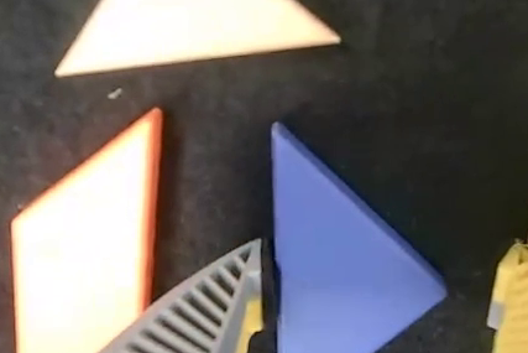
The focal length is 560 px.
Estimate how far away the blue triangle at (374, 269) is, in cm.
11.4
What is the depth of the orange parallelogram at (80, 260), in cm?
10.1
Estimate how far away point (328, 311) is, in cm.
11.6
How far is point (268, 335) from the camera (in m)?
0.12
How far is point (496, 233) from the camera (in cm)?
11.3
